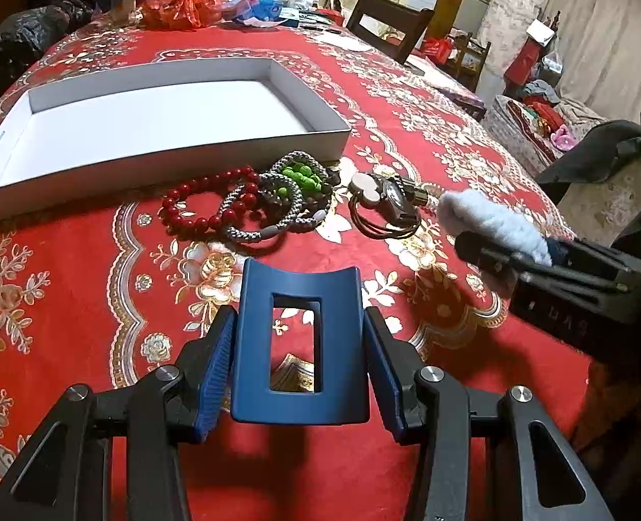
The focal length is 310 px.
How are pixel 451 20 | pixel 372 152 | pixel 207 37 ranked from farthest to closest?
1. pixel 451 20
2. pixel 207 37
3. pixel 372 152

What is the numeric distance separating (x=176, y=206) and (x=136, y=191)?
0.125 feet

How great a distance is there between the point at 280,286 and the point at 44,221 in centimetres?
19.6

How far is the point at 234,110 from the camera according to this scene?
305 mm

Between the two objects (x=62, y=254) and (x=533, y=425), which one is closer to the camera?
(x=533, y=425)

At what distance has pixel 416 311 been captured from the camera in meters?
0.204

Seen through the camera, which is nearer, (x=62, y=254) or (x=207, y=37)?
(x=62, y=254)

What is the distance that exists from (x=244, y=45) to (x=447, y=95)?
1.728 metres

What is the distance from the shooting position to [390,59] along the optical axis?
67.0 cm

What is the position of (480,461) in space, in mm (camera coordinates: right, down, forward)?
(99, 123, 144)

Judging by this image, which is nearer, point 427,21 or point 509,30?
point 427,21

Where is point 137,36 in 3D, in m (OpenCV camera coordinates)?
(-0.390, -0.482, 0.464)

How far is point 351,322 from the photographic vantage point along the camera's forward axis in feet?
0.390

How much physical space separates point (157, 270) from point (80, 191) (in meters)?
0.097

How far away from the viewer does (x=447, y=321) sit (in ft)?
0.672

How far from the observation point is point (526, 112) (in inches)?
85.08

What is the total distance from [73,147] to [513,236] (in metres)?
0.362

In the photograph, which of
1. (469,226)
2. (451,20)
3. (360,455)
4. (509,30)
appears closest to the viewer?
(360,455)

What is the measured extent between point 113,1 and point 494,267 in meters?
0.981

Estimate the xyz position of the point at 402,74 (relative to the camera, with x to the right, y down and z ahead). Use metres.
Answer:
(0.189, -0.403, 0.589)

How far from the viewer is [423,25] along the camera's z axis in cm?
66.9

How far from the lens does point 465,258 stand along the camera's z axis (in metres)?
0.185

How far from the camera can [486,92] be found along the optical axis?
2829 mm
